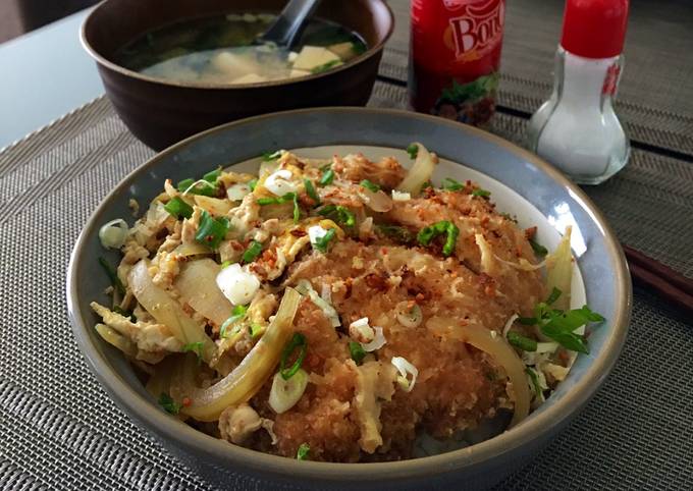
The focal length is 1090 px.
[request] Checking: how far is the green onion slice located at x=287, y=352 from my camera right now? (Unit: millimetres)
[reply] About 325 millimeters
[request] How wide is the green onion slice located at x=287, y=352, so I know how far to open the claw? (Unit: millimetres)
[reply] About 7 millimeters
[request] Compare the depth of the sliced onion located at x=248, y=367 and the miso soup. Which is farther?
[reply] The miso soup
[request] The miso soup — how long is it? (Unit: millimetres)
[reply] About 118 millimeters
[request] How far from the green onion slice located at x=287, y=352 is the sliced onion located at x=248, y=367? (Unit: millimetres)
[reply] About 13 millimeters
